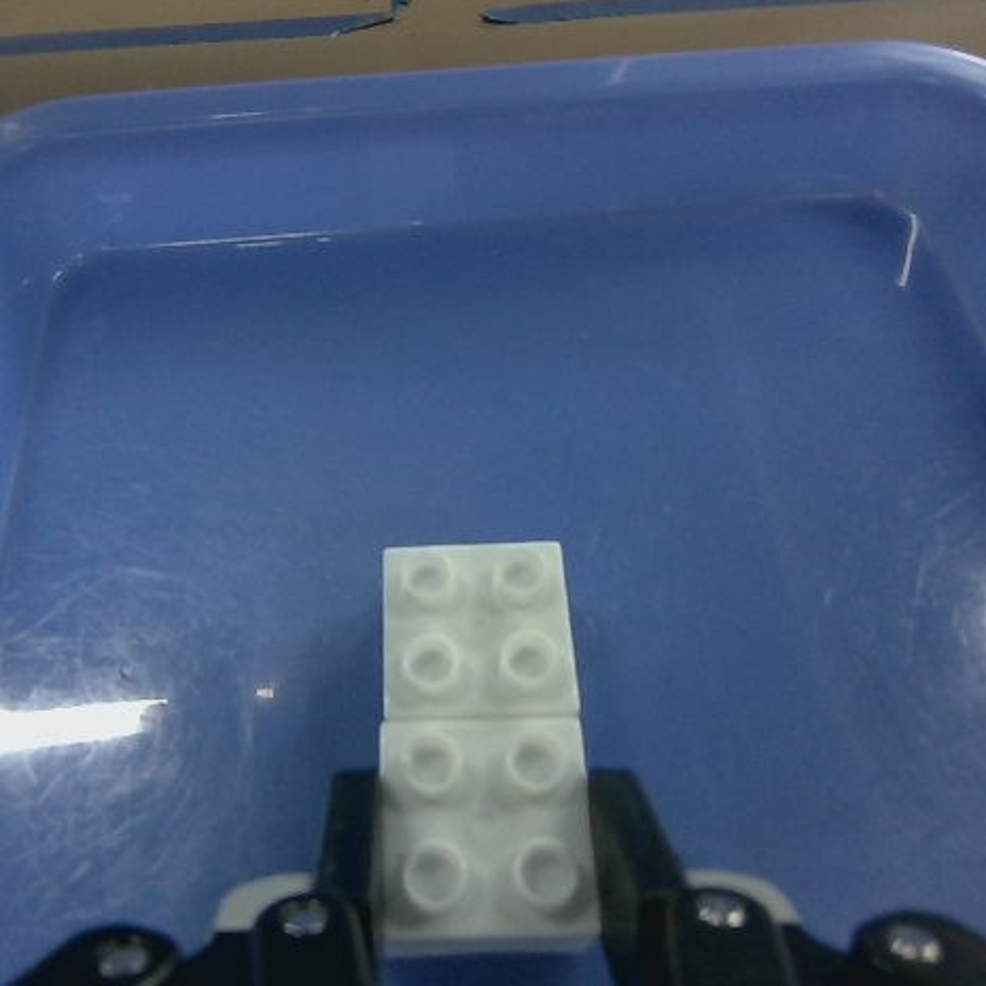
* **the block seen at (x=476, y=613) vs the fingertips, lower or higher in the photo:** Higher.
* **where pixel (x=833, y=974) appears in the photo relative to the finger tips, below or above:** Below.
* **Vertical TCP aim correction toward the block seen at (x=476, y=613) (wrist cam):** Up.
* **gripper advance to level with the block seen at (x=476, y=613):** 1.4 centimetres.
